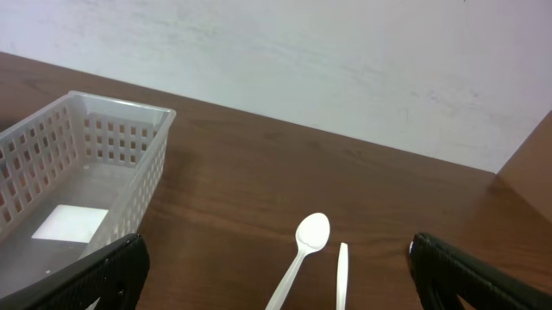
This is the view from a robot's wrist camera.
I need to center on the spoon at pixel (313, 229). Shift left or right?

right

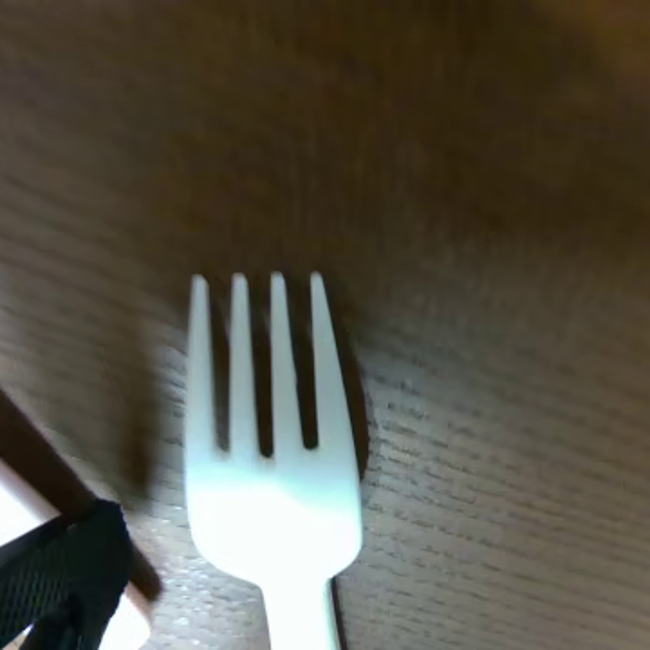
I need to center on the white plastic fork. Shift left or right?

left

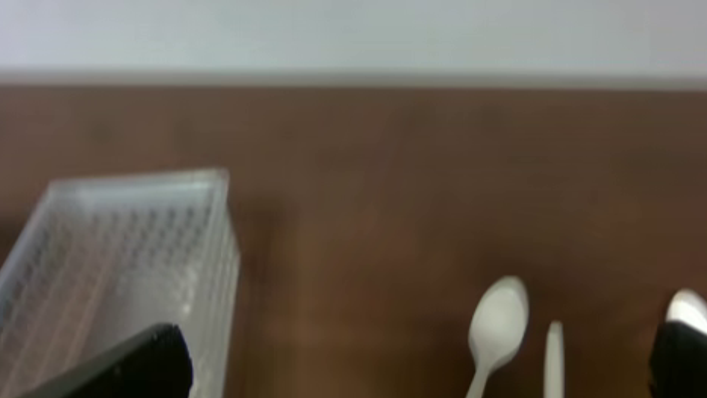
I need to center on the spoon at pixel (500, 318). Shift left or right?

right

